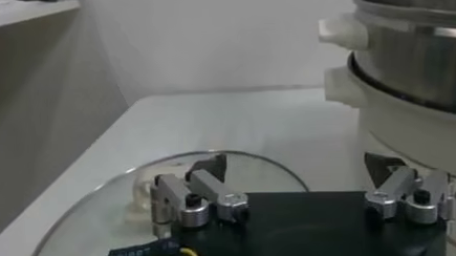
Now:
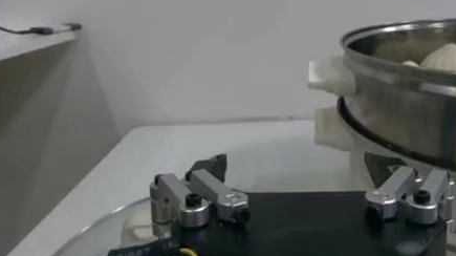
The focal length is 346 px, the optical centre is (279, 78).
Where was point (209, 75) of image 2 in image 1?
[215, 43]
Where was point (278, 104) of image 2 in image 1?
[285, 72]
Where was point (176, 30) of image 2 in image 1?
out of view
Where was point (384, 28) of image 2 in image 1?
out of view
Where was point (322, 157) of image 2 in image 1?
[330, 123]
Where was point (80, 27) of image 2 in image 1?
out of view
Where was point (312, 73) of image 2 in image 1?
[323, 28]
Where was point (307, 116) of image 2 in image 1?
[314, 85]
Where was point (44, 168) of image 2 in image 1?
[54, 138]
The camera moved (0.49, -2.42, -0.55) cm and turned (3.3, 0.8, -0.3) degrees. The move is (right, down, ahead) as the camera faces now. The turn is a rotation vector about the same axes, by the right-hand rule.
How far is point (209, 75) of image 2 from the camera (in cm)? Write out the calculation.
In image 1: (215, 43)
Lens distortion: small
With the camera's turn undone = (215, 43) rotated by (-3.3, -0.8, 0.3) degrees = (210, 63)
Disparity in y = 63 − 75 = -12 px
Pixels from centre = 63 − 78 = -15 px
Depth = (focal length × move down − pixels from centre × move ahead) / disparity = (346 × (-2.42) − (-15) × (-0.55)) / (-12) = (-837.32 − 8.25) / (-12) = -845.57 / (-12) = 70.5 cm
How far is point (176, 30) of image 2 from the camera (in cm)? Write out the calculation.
In image 1: out of view, so can't triangulate
Depth ≈ 67.7 cm
